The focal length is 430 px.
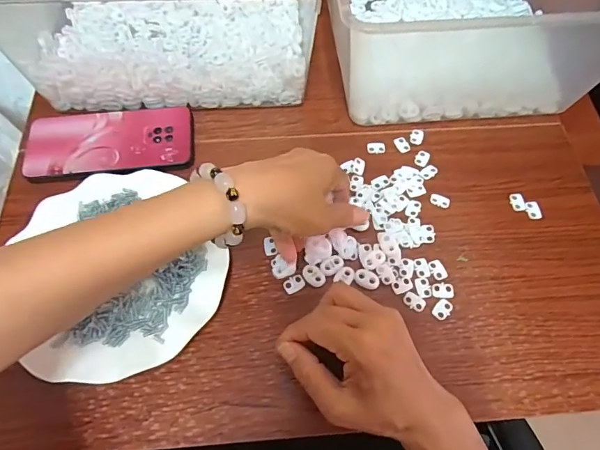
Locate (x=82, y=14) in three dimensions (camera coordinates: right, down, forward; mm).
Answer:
(-255, -247, 501)

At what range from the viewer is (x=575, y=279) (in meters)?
0.387

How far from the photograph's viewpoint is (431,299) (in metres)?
0.375

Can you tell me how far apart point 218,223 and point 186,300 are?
13.0cm

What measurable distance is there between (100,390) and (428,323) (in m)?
0.275

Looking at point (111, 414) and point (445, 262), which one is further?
point (445, 262)

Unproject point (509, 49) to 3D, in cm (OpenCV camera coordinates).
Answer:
(23.0, -19.3, 46.8)

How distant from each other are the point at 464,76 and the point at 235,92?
24.9 cm

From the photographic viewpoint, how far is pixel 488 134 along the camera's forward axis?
0.458 meters

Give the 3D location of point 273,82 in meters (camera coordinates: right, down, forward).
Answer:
(-0.028, -0.150, 0.449)

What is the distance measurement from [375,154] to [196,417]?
0.299 metres

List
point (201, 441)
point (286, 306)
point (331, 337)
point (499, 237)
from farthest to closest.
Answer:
point (499, 237)
point (286, 306)
point (201, 441)
point (331, 337)

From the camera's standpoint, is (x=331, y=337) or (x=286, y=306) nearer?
(x=331, y=337)

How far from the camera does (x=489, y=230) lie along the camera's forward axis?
409mm

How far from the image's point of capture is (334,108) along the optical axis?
474 mm

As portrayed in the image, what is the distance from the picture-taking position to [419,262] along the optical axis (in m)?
0.391

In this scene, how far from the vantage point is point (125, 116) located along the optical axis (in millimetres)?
452

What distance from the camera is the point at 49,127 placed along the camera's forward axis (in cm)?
44.1

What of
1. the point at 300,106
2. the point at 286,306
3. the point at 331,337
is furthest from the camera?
the point at 300,106

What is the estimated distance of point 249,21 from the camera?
1.658 ft

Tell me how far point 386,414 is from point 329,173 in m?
0.175

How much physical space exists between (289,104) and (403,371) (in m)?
0.309

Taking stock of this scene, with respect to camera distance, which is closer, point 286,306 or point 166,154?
point 286,306
